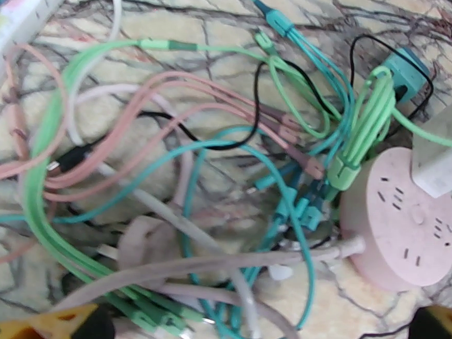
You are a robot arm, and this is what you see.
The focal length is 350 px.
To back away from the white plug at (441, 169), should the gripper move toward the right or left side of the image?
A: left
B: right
A
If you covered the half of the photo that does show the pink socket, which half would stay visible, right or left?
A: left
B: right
A
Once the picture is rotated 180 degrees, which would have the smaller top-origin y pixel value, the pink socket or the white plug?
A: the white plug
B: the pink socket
B
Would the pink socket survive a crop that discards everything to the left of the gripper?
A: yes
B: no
A
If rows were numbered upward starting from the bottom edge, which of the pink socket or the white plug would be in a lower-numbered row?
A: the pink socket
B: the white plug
A
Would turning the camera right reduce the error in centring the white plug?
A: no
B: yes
B
